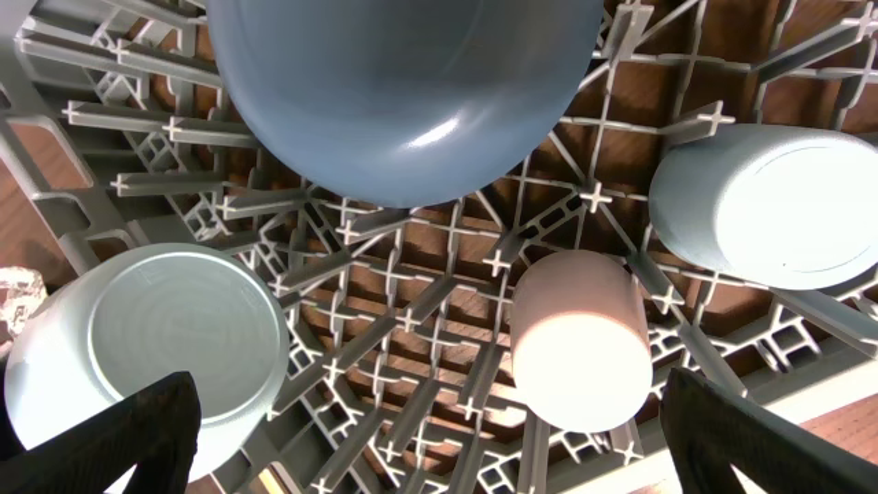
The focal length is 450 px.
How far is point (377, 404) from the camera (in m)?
0.323
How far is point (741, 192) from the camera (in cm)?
16.0
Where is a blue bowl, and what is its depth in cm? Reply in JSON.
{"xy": [401, 95], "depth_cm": 18.6}
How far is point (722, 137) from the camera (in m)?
0.183
